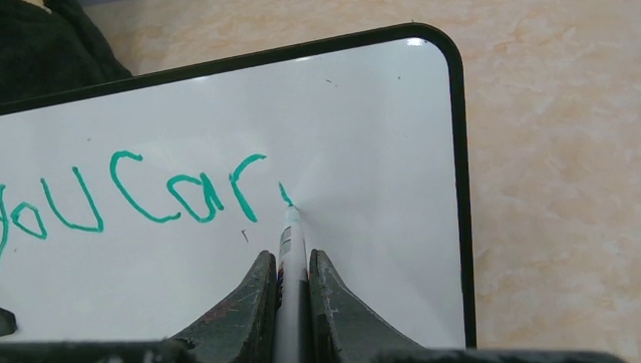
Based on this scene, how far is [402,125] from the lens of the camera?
7.47 inches

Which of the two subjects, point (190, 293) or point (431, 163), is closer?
point (431, 163)

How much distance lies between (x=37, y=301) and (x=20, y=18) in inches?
11.17

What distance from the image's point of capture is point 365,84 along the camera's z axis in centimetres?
18.5

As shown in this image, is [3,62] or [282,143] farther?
[3,62]

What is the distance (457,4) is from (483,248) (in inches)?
11.23

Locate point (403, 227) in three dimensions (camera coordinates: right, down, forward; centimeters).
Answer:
(3.9, 2.2, 20.6)

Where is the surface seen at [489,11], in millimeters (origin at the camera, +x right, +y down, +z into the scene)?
(175, -177, 462)

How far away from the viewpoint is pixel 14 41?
0.386 meters

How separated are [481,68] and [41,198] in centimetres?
37.7

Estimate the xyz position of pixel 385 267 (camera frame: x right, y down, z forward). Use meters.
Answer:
(0.032, 0.043, 0.216)

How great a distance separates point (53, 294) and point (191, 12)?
0.422 metres

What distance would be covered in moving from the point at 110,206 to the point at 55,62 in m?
0.268

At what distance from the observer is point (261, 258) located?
0.130 meters

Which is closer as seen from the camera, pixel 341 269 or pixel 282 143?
pixel 282 143

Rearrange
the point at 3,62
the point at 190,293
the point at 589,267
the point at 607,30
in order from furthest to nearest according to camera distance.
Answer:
the point at 607,30 → the point at 3,62 → the point at 589,267 → the point at 190,293

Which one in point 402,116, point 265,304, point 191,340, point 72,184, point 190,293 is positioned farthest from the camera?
point 190,293

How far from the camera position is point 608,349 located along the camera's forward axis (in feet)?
0.895

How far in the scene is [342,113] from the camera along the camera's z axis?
191mm

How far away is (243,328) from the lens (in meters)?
0.081

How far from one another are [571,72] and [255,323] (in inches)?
16.35

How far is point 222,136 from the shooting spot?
0.655 ft

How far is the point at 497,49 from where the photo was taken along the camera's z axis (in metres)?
0.431
